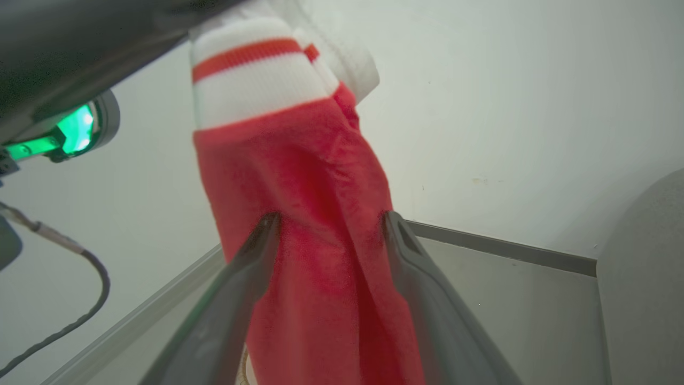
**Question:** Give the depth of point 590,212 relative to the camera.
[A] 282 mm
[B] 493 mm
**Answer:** [B]

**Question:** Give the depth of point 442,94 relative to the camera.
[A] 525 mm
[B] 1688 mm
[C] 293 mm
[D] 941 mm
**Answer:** [A]

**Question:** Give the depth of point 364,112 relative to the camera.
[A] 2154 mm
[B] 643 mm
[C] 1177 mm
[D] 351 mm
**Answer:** [B]

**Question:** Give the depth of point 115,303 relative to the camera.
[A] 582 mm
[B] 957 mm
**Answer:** [A]

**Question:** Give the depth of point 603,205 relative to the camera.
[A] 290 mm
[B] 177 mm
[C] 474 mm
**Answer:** [C]

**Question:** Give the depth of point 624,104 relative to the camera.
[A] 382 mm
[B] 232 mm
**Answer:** [A]

